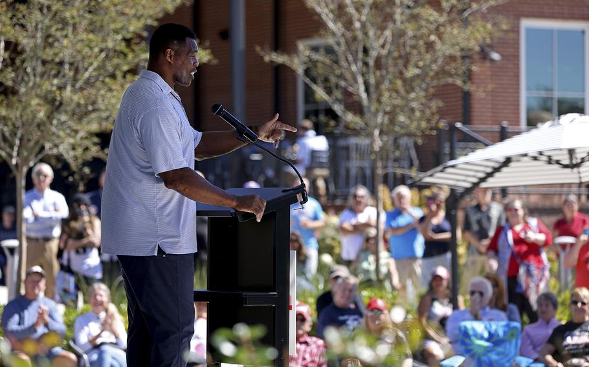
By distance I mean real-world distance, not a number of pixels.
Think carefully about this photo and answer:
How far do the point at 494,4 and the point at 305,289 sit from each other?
19.9 feet

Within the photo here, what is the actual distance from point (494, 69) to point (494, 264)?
9811mm

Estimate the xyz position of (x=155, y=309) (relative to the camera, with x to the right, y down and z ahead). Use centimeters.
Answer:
(-52, 47, 633)

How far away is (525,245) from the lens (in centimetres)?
1719

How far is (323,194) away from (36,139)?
8873 mm

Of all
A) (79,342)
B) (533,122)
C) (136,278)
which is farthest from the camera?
(533,122)

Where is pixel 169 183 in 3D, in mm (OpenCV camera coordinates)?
(-465, 1, 6302)

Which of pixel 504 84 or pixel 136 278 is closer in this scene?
pixel 136 278

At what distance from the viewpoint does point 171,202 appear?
6.53 m

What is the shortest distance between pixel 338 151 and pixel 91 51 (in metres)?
9.04

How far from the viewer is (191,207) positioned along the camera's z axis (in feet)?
21.9

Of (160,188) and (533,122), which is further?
(533,122)

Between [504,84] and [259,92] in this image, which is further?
[259,92]

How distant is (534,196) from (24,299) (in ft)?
40.1

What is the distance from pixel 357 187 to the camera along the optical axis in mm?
20372

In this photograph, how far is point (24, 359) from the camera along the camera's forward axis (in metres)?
4.56

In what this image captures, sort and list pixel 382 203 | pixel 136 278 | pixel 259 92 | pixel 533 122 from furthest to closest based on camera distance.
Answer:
1. pixel 259 92
2. pixel 533 122
3. pixel 382 203
4. pixel 136 278

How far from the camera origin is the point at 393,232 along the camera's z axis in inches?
734

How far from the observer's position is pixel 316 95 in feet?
72.1

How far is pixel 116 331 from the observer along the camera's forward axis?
45.0 feet

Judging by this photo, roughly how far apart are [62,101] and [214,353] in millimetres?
10840

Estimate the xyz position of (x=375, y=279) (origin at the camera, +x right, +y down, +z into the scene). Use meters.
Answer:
(0.91, 1.08, 19.06)

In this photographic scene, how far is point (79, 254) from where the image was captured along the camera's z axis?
1823 cm
